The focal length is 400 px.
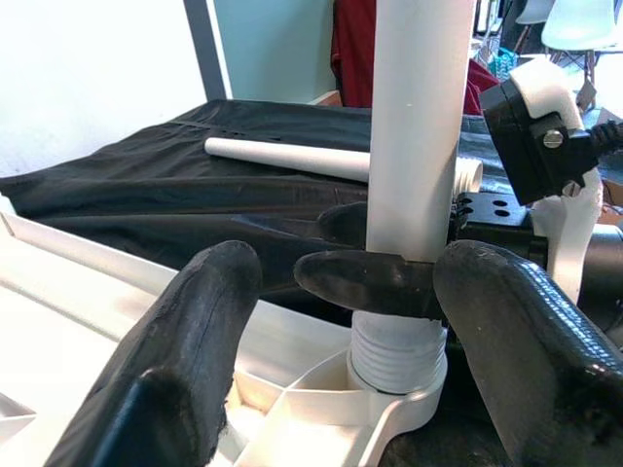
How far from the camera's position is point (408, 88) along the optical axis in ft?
0.438

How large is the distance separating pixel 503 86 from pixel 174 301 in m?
0.126

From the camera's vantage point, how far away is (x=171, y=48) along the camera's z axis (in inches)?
31.31

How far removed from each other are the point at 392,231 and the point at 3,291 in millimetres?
326

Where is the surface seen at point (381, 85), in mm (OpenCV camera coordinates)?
(23, -53, 138)

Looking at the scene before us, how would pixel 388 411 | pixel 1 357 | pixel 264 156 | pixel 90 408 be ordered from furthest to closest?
1. pixel 264 156
2. pixel 1 357
3. pixel 388 411
4. pixel 90 408

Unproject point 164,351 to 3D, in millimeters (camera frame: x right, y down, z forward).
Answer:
(-23, 18, 61)

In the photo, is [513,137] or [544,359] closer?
[544,359]

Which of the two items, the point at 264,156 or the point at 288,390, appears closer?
the point at 288,390

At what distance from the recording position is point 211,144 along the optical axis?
1.678 feet

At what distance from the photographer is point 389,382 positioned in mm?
196

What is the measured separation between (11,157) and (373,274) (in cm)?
64.0

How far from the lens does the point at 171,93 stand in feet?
2.638

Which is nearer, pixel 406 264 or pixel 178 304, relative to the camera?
pixel 178 304

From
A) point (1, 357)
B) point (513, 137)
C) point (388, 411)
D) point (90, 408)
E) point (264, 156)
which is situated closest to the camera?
point (90, 408)

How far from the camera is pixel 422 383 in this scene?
0.198 metres

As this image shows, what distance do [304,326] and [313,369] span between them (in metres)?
0.032

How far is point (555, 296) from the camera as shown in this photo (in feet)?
0.221

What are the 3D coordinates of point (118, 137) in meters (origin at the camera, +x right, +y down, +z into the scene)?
(-0.357, -0.177, 0.715)

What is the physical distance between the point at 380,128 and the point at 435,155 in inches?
0.87

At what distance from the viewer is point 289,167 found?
453mm

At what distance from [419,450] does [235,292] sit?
17.0 cm

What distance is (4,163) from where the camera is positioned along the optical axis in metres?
0.564
